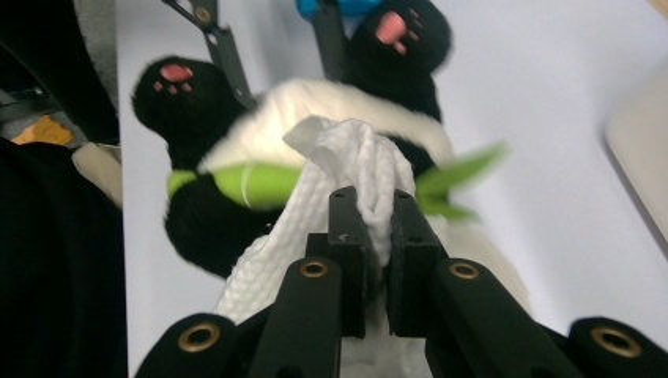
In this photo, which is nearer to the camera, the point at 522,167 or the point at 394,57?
the point at 394,57

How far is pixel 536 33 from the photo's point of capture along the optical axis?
12.57 inches

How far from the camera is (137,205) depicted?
251 millimetres

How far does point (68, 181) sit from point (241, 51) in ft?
0.683

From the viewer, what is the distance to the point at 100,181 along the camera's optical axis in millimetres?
351

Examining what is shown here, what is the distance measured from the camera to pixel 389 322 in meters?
0.082

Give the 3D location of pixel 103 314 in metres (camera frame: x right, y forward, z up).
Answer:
(-0.198, 0.292, -0.108)

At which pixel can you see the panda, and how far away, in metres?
(260, 134), 0.165 metres

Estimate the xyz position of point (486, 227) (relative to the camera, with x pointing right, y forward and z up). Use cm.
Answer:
(10.8, 24.2, -2.7)

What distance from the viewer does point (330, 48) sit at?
0.572 ft

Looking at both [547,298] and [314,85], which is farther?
[547,298]

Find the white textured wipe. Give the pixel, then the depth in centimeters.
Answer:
(355, 158), 11.8 centimeters

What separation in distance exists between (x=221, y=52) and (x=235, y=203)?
2.93 inches

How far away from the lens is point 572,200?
24.8 centimetres

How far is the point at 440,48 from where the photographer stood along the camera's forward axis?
0.501 feet

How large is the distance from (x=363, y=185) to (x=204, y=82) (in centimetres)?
10.2

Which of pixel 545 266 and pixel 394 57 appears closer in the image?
pixel 394 57

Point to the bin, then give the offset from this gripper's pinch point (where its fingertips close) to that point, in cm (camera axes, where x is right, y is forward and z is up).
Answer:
(638, 148), offset (20.2, 12.2, 3.4)

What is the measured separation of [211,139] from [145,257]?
0.118m

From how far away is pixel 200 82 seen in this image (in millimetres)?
159
